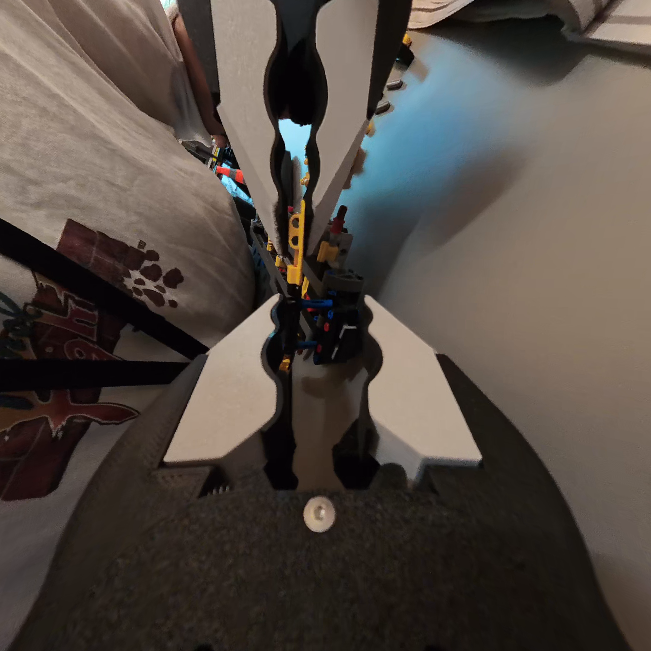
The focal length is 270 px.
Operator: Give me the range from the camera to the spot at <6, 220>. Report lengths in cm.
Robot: 14 centimeters
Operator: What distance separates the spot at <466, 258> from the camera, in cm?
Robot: 13 centimeters
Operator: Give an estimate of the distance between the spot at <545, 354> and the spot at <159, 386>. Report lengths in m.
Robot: 0.21 meters
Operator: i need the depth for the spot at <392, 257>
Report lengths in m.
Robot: 0.17 meters
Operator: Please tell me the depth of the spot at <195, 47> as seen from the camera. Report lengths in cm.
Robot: 10 centimeters
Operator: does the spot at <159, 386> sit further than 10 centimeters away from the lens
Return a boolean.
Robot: True
